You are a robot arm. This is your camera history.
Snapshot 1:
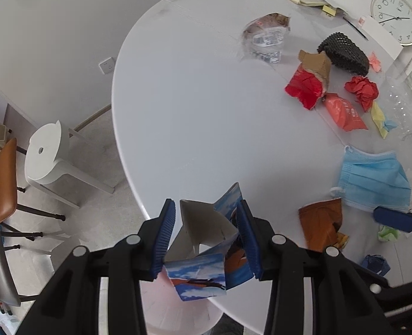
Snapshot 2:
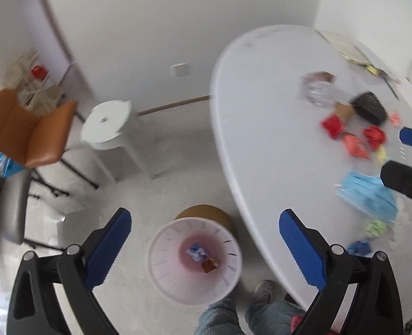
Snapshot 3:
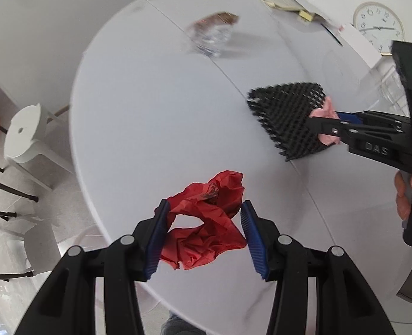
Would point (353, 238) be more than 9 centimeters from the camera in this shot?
Yes
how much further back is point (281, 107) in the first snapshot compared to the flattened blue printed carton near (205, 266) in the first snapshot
Roughly 12.2 centimeters
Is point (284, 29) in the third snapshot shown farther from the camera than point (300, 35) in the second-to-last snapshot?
No
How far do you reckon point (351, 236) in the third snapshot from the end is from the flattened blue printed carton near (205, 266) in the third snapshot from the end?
Roughly 18.7 centimeters
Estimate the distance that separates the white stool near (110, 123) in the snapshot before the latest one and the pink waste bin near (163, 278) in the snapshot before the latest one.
Roughly 70.7 centimeters
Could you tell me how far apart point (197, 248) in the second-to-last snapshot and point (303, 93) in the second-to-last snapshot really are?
Roughly 60.5 centimeters
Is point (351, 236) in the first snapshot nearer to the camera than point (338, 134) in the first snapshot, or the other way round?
Point (351, 236) in the first snapshot
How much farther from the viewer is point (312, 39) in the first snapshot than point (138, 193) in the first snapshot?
Roughly 9.7 centimeters
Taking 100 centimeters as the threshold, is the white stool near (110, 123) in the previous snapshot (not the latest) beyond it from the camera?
No
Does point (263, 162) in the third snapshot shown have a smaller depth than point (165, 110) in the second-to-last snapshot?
Yes
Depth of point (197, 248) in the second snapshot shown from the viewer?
Roughly 62.8 centimeters
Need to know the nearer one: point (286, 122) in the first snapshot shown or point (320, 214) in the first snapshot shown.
Point (320, 214) in the first snapshot shown
